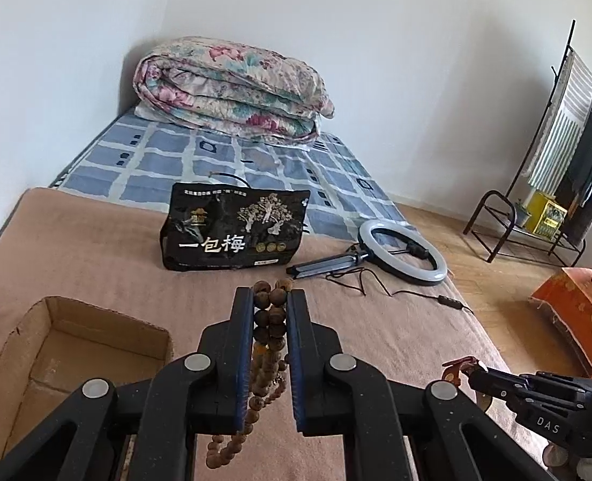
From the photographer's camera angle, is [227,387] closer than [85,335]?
Yes

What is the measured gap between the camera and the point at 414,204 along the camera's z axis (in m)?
2.157

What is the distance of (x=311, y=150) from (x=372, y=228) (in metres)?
0.626

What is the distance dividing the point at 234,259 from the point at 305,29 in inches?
53.53

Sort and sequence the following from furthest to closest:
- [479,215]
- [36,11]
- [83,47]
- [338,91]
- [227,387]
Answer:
[479,215]
[338,91]
[83,47]
[36,11]
[227,387]

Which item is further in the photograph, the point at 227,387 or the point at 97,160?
the point at 97,160

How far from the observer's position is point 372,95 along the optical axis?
65.42 inches

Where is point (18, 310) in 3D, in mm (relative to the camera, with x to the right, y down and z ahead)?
(-359, 103, 314)

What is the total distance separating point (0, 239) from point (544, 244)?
354.6 cm

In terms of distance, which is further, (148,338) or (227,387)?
(148,338)

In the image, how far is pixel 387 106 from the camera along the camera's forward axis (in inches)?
67.44

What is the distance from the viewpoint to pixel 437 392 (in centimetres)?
6.8

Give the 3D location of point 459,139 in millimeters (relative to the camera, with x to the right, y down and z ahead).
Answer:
(1093, -639, 1915)

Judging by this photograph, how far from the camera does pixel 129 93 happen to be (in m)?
1.070

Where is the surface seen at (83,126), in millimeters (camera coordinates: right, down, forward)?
(-561, -296, 706)

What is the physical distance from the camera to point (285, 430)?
0.350m

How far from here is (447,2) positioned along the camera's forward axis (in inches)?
54.32

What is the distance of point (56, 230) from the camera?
0.452m

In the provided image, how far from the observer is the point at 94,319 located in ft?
1.053

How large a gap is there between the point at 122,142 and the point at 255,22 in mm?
947

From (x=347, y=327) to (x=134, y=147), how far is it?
748 millimetres

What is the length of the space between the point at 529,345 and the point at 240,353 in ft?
5.640

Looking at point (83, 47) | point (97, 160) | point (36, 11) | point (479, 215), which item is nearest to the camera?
point (36, 11)
